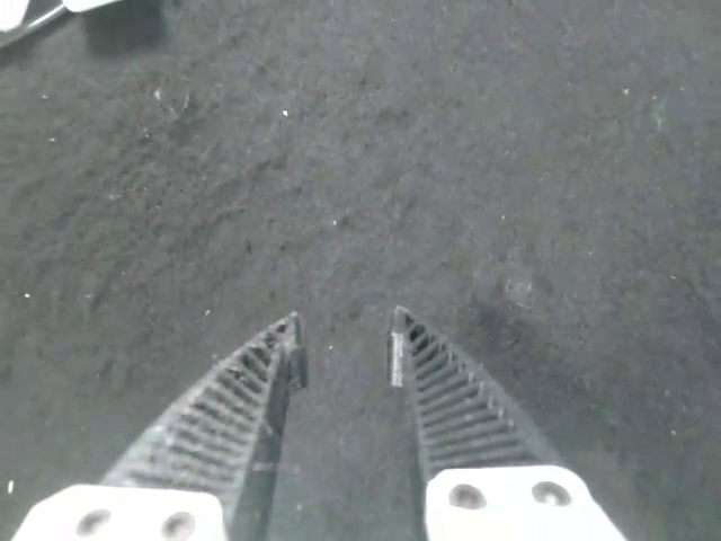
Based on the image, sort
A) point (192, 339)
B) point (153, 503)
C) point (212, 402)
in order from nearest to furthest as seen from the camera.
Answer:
point (153, 503) → point (212, 402) → point (192, 339)

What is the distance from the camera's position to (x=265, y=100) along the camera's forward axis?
18.5 cm

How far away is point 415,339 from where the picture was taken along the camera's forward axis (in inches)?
4.82

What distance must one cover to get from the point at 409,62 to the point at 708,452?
0.17 metres

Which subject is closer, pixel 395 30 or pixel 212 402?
pixel 212 402

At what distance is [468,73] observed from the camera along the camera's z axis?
0.618ft

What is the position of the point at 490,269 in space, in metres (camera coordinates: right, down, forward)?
(0.046, 0.003, 0.173)

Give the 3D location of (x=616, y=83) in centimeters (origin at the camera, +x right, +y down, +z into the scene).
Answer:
(9.6, -6.5, 18.9)

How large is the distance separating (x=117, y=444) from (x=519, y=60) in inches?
7.51

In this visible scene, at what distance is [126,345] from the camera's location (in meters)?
0.17

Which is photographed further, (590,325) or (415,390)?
(590,325)

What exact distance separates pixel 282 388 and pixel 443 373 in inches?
1.38

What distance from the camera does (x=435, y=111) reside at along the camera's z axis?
0.18 meters

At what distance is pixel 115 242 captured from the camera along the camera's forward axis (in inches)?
6.81

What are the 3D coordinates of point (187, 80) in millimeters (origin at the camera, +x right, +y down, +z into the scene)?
(-60, -66, 185)

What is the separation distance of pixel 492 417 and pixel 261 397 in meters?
0.04

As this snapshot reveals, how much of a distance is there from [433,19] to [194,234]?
11.9cm

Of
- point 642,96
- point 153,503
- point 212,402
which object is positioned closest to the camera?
point 153,503

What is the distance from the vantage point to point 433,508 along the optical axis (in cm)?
7.5

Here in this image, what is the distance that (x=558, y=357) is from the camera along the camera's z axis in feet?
0.55

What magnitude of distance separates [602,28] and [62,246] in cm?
20.9

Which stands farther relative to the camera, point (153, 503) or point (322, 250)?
point (322, 250)

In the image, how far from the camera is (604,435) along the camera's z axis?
0.16 metres
